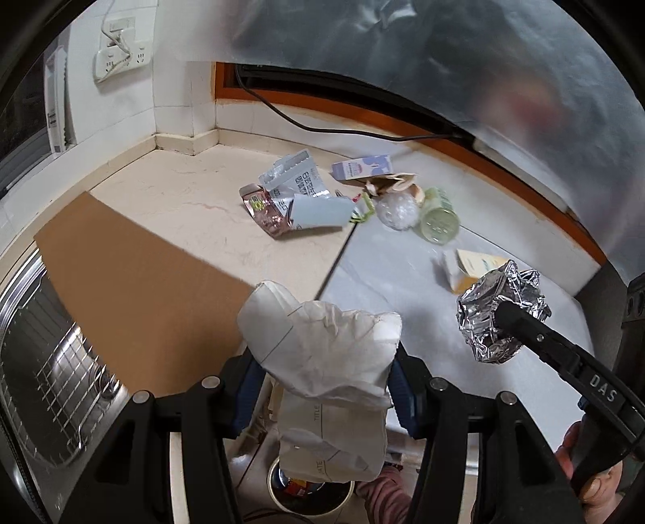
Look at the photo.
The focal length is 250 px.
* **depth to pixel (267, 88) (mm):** 400
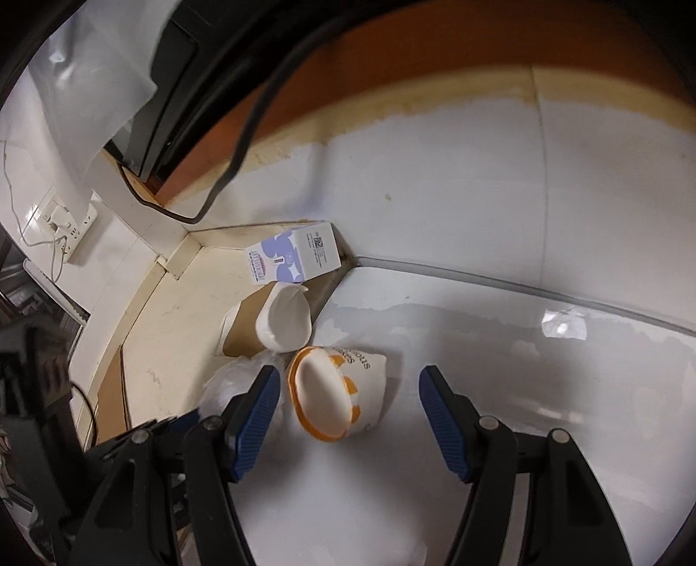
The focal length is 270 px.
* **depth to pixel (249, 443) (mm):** 74
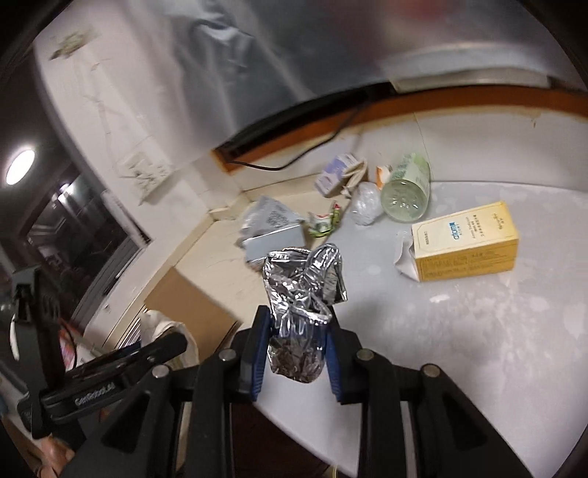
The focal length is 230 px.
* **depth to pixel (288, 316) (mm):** 101
